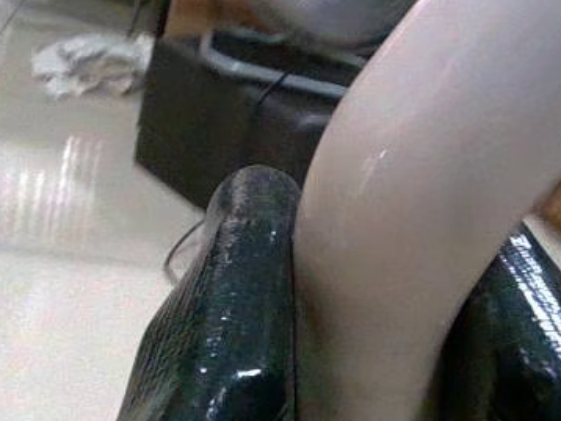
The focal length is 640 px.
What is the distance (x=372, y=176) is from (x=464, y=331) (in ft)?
0.061

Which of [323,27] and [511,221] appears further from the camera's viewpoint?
[323,27]

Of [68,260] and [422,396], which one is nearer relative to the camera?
[422,396]

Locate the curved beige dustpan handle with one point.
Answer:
(478,141)

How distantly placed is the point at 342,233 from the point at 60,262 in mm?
991

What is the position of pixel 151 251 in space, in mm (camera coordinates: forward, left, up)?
(1057, 208, -64)

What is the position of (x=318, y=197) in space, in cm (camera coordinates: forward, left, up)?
(6.8, -0.4, 0.1)

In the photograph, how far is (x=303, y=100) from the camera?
3.396 ft

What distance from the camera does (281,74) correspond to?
3.429 feet

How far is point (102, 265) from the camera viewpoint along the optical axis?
3.305 ft

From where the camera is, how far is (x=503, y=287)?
62 mm

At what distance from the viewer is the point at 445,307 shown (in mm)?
65

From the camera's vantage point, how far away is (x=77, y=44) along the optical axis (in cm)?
143.1

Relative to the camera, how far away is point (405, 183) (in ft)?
0.196

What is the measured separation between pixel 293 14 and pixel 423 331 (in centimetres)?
99.9

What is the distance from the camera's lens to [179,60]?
1.071 m

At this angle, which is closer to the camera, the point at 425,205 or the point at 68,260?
the point at 425,205
